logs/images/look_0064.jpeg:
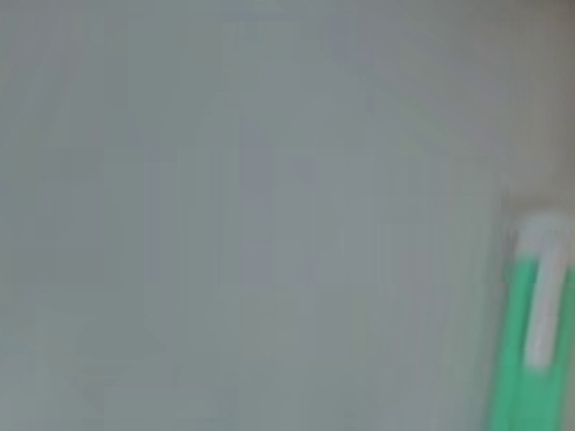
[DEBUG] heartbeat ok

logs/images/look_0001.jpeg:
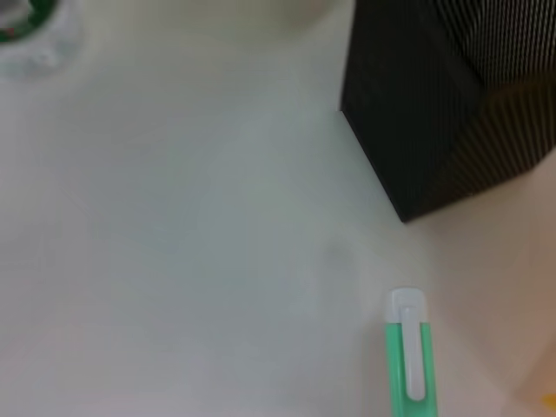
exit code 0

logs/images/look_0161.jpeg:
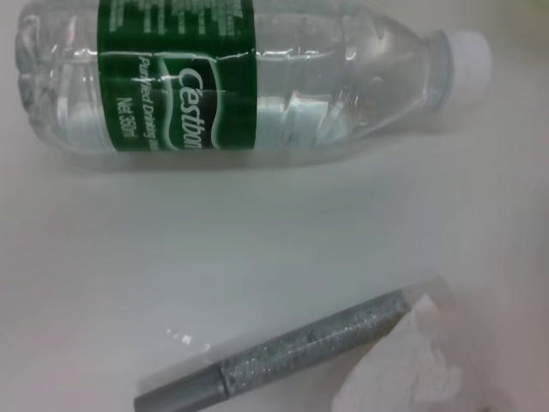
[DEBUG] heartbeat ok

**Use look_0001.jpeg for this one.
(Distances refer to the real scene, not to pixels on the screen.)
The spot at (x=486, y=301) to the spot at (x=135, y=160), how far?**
7 inches

